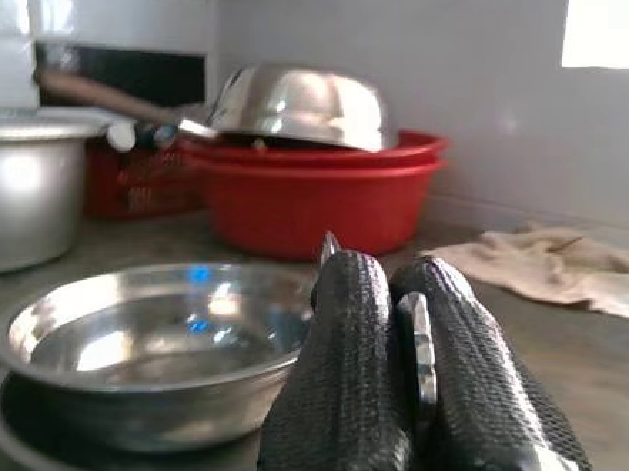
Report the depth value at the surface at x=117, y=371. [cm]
30 cm
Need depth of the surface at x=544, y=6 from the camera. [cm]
61 cm
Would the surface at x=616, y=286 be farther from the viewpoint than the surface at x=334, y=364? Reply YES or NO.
YES
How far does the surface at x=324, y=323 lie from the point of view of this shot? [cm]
7 cm
